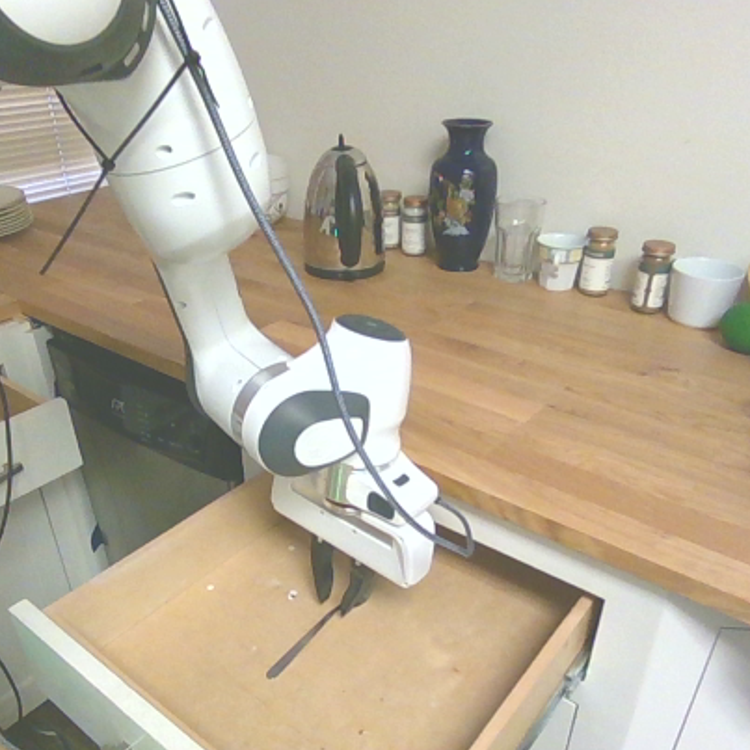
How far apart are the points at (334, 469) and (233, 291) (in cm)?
19.4
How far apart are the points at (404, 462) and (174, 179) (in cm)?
37.9
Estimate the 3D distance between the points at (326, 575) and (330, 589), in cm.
2.2
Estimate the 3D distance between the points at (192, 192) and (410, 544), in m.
0.388
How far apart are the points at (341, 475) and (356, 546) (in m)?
0.095
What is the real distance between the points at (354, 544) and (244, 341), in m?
0.241
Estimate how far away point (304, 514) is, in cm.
79.9
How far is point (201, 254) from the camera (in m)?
0.504
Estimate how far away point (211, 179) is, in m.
0.457
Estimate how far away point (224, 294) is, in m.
0.642
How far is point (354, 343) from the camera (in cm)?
64.1
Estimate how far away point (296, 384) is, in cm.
61.6
